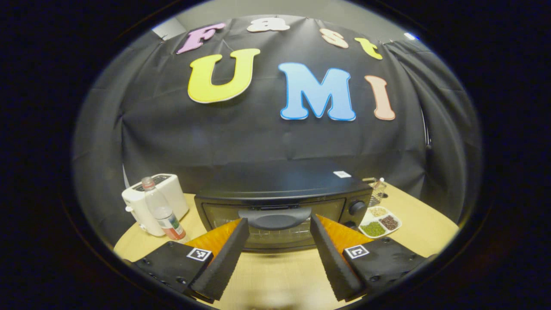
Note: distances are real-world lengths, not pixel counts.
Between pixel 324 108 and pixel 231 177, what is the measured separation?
50.2 cm

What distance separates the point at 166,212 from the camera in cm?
22.5

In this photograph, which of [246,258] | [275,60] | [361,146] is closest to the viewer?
[246,258]

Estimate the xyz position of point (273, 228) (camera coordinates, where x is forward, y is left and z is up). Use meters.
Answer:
(0.176, 0.002, -0.117)

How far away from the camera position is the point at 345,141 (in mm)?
577

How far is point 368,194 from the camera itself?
0.743ft

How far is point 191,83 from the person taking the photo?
0.457 m

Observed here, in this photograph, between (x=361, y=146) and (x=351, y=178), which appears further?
(x=361, y=146)

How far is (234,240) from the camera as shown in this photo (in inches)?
3.64

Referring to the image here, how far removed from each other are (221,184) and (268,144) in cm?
32.9

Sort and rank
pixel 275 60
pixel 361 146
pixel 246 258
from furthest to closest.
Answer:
pixel 361 146
pixel 275 60
pixel 246 258

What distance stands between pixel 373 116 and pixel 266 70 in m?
0.597

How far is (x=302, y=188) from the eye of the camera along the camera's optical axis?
24.7 centimetres

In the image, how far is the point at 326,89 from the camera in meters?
0.533

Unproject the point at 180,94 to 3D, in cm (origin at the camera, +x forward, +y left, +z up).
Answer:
(45.9, 43.9, 33.2)

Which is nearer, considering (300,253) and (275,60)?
(300,253)

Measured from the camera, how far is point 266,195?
224mm

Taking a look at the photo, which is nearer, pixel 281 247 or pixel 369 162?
pixel 281 247

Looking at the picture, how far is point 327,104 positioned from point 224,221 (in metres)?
0.623

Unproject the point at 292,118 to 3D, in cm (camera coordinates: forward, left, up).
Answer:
(54.5, -7.1, 18.5)

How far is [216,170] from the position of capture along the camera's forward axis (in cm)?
55.6

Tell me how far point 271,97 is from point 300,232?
1.775ft

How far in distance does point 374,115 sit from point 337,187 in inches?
24.30
